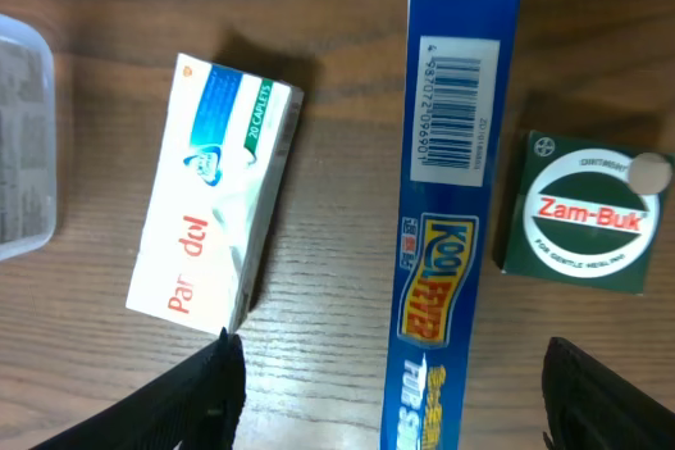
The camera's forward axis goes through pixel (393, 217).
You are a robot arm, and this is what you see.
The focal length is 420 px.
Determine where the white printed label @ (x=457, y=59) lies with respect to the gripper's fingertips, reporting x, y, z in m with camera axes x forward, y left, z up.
(0.002, -0.015, 0.072)
